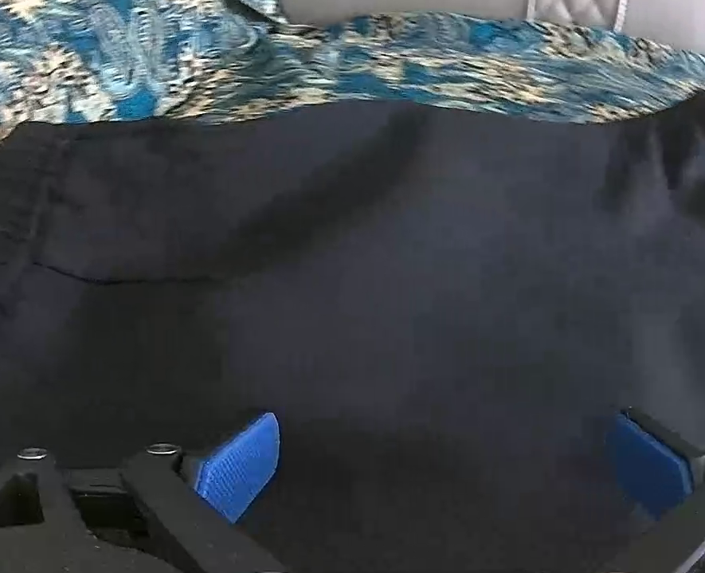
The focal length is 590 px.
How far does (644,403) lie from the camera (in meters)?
0.172

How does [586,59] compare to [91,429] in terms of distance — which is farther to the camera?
[586,59]

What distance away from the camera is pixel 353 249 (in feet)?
0.684

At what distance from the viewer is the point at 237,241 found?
213mm

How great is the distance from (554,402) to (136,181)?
0.583 ft

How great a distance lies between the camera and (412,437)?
16.9 cm

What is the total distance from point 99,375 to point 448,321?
11.8 centimetres

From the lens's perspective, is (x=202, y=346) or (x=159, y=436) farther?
(x=202, y=346)

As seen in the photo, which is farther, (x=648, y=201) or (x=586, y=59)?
(x=586, y=59)

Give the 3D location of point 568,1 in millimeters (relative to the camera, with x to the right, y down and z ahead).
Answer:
(184, -254, 457)

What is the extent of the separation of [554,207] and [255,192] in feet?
0.381

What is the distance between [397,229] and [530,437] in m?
0.088

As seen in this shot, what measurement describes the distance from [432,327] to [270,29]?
405 mm

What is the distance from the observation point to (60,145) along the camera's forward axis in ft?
0.786

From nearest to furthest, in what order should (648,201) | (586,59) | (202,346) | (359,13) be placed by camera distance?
(202,346) < (648,201) < (586,59) < (359,13)

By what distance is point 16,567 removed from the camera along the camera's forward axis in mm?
61

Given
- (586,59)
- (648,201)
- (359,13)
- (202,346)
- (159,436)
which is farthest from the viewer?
(359,13)

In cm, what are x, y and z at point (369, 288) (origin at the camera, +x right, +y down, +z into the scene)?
(0.6, 0.0, 20.0)

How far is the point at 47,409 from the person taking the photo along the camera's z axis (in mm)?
175

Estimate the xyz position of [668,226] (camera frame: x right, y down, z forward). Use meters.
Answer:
(0.128, -0.024, 0.217)

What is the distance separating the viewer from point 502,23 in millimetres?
466

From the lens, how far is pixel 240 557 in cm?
6.8
